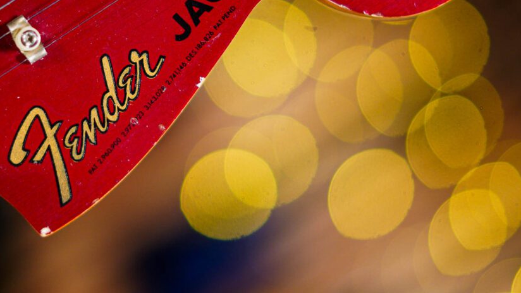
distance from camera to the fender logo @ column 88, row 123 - 207 mm
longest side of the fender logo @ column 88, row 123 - 49 mm
